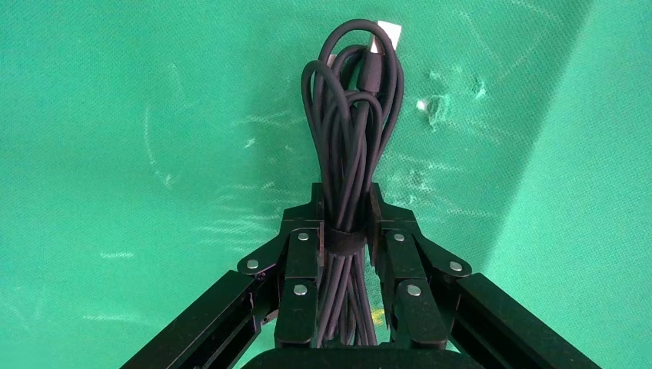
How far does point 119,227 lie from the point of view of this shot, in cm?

Around 17.5 cm

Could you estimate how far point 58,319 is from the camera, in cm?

Around 19.3 cm

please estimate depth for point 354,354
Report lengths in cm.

Around 6.8 cm

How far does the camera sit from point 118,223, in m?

Around 0.174 m

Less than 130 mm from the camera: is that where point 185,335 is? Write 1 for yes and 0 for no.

1

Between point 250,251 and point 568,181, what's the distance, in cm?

Around 16.1 cm

